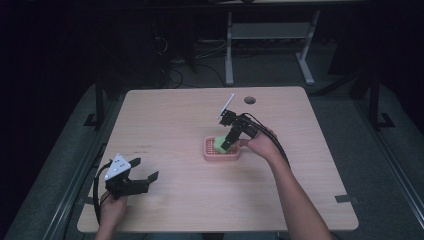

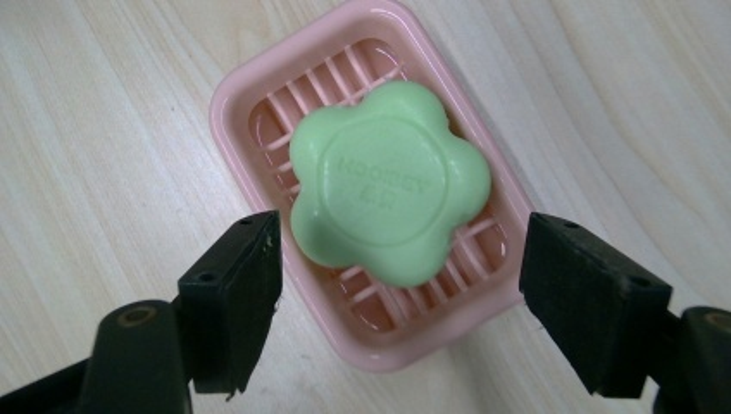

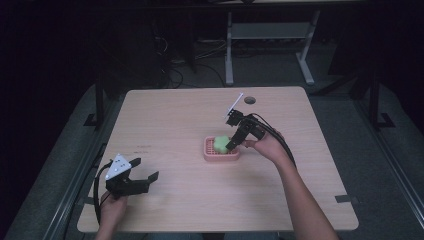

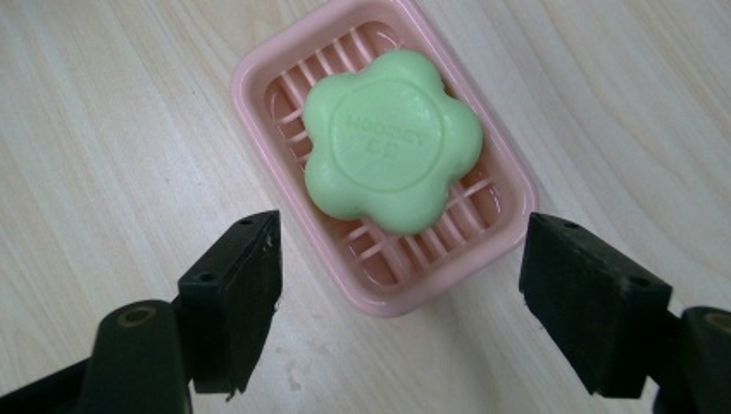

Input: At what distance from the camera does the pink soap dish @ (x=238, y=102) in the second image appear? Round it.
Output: About 14 cm from the camera.
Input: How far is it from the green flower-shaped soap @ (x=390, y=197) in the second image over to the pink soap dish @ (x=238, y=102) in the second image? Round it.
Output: Best guess: 7 cm.
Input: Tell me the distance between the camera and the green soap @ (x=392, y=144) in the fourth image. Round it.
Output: It's 12 cm away.
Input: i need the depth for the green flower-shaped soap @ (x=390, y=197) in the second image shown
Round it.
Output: Looks like 11 cm.
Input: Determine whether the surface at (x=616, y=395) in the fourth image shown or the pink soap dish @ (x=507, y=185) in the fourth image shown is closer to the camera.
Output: Should be the surface at (x=616, y=395) in the fourth image shown.
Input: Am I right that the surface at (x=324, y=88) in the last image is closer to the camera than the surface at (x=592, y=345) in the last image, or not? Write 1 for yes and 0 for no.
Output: 0
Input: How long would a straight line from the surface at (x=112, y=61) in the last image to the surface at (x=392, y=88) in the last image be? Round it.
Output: 16 cm
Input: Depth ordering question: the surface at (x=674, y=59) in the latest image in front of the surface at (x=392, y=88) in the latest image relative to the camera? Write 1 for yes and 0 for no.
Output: 0
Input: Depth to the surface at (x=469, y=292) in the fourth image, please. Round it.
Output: 17 cm or so.
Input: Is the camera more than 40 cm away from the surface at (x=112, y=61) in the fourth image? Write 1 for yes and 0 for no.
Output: 0
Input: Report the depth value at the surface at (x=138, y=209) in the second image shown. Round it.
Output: The depth is 17 cm.
